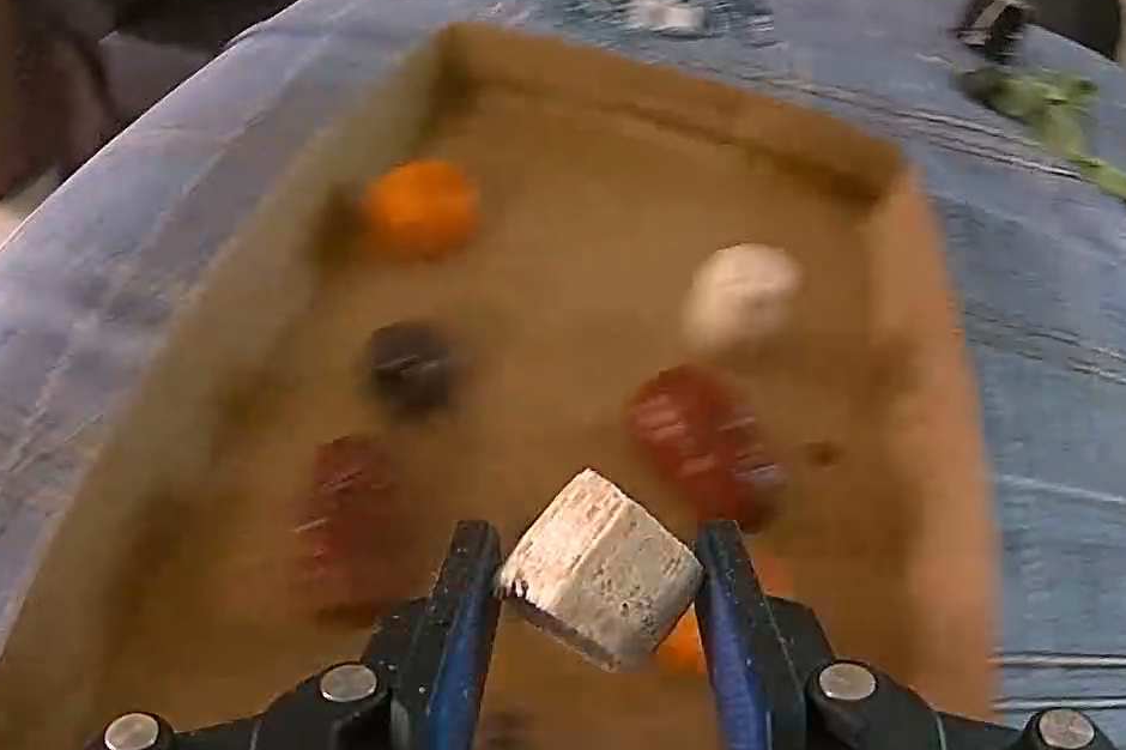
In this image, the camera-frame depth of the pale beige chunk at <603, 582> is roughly 10 centimeters.
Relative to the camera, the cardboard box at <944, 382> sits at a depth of 21 centimeters.
